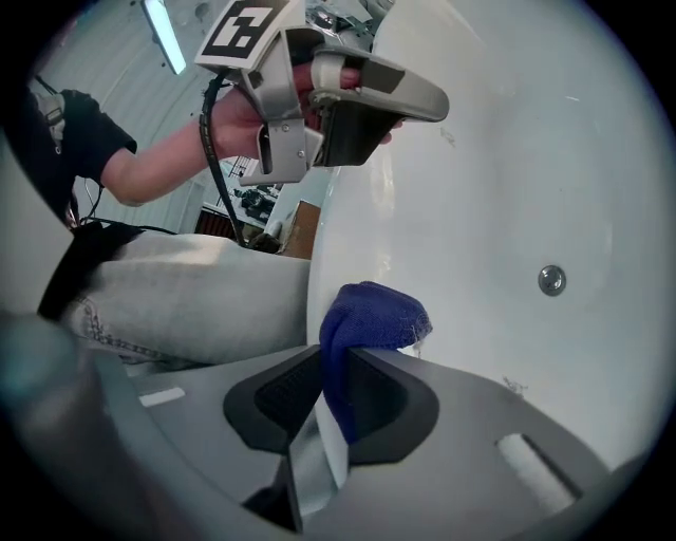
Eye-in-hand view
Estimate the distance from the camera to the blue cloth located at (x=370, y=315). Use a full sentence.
In this image, the depth of the blue cloth located at (x=370, y=315) is roughly 108 millimeters.
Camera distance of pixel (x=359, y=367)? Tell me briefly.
The camera's distance to pixel (x=359, y=367) comes out to 88 millimeters.
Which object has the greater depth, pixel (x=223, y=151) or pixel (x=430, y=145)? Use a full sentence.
Between pixel (x=430, y=145) and pixel (x=223, y=151), the one that lies farther from the camera is pixel (x=430, y=145).
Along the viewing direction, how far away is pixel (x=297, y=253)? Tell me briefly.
Pixel (x=297, y=253) is at a depth of 787 millimeters.
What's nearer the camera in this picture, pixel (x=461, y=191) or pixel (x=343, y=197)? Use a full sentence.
Between pixel (x=461, y=191) and pixel (x=343, y=197), the one that comes first in depth is pixel (x=343, y=197).
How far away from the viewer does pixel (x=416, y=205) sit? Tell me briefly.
The scene depth at pixel (x=416, y=205) is 250 millimeters.
